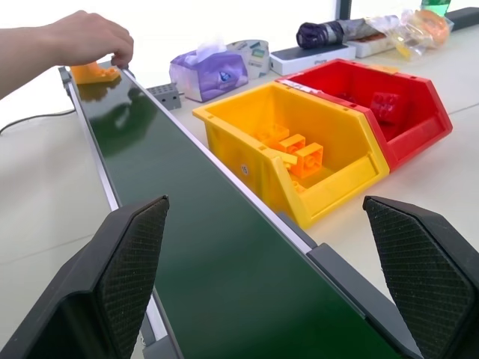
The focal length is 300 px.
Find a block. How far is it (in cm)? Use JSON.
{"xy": [93, 73], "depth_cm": 47.5}
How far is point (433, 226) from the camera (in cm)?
7.2
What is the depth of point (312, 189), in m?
0.25
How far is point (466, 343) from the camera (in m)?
0.06
